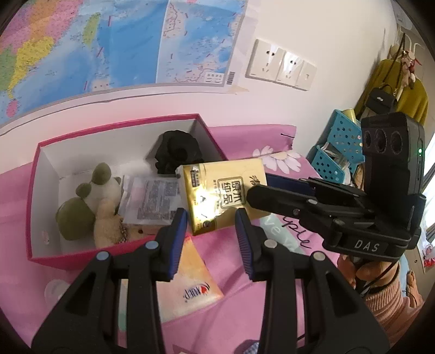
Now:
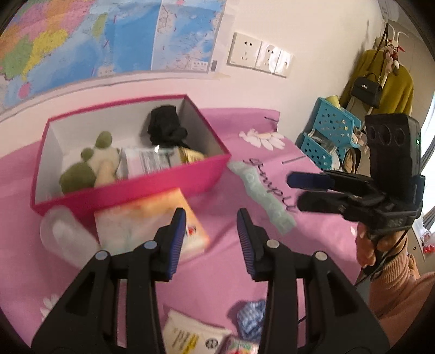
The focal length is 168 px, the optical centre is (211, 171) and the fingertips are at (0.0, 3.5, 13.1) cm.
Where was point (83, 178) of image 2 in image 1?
[80, 219]
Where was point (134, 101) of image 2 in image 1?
[136, 124]
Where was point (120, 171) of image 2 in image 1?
[122, 209]
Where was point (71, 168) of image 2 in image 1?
[66, 206]
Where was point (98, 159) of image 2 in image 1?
[96, 196]
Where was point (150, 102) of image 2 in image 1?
[155, 124]
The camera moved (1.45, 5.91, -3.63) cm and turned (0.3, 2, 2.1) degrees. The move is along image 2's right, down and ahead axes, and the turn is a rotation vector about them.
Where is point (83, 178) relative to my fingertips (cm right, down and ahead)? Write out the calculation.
Same point in image 1: (80, 219)
Lens distortion: too large to triangulate
Depth by eye ≈ 19.1 cm
Right of the camera ≈ -18.5 cm
Down from the camera ≈ 1.0 cm
From the fingertips = (right, down, depth) - fingertips = (-18.5, 1.0, 19.1) - (0.0, 3.5, 13.1) = (-18.5, -2.5, 6.0) cm
If I closed now, would that point be between the fingertips? no
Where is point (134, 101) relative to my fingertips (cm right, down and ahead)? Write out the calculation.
Same point in image 1: (136, 124)
Lens distortion: too large to triangulate
Depth by eye ≈ 26.3 cm
Right of the camera ≈ -13.9 cm
Down from the camera ≈ -12.6 cm
From the fingertips = (right, down, depth) - fingertips = (-13.9, -12.6, 26.3) - (0.0, 3.5, 13.1) = (-13.9, -16.1, 13.2) cm
If I closed now, would that point be between the fingertips? no
